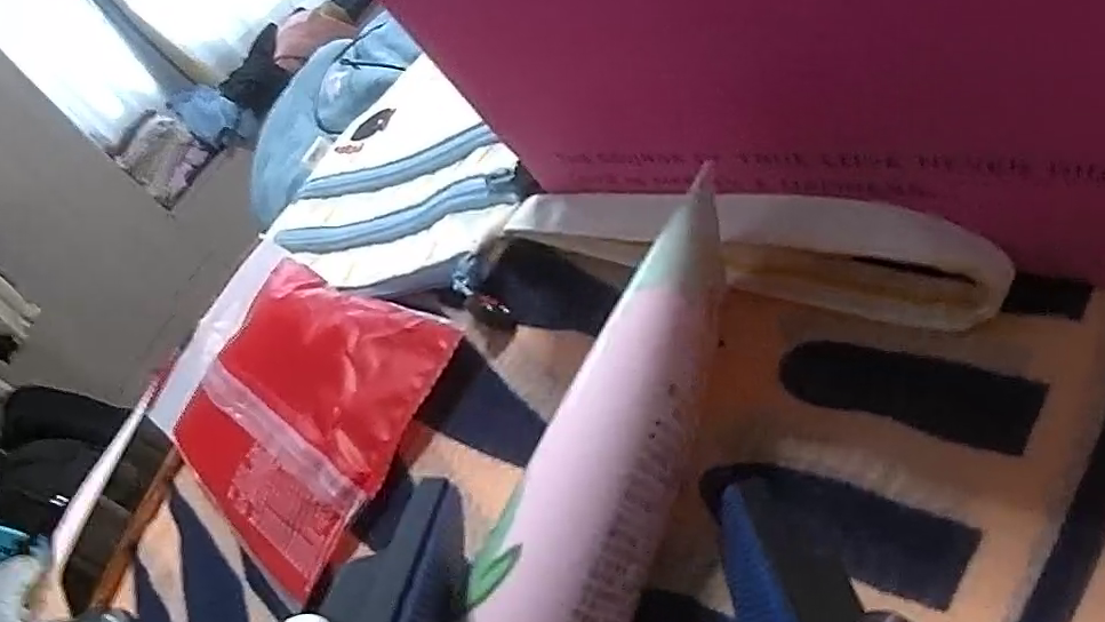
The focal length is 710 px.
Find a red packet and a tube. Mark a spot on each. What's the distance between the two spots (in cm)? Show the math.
Red packet: pixel (294, 395), depth: about 21.4 cm
Tube: pixel (554, 581), depth: about 10.0 cm
Difference across the image: about 9.1 cm
Depth difference = 21.4 - 10.0 = 11.4 cm
Total distance = sqrt(difference across the image^2 + depth difference^2) = sqrt(9.1^2 + 11.4^2) = 14.6 cm
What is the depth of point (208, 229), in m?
1.876
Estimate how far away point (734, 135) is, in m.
0.131
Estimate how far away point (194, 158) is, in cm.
183.1
